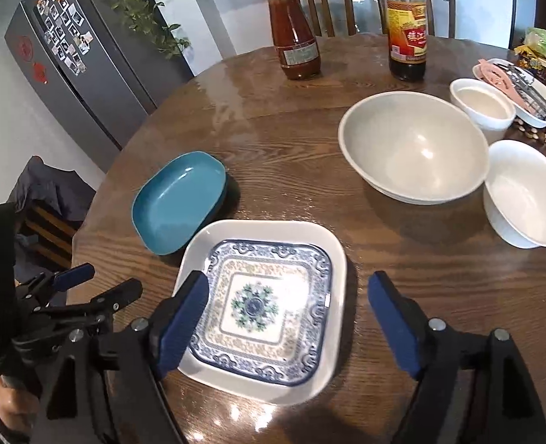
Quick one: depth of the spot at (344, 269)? ~17.3 cm.
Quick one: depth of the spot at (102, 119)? ~107.7 cm.
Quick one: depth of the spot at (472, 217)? ~17.8 cm.
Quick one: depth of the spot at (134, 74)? ~90.5 cm.
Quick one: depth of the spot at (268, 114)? ~34.4 cm.
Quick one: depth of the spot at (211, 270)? ~22.9 cm.
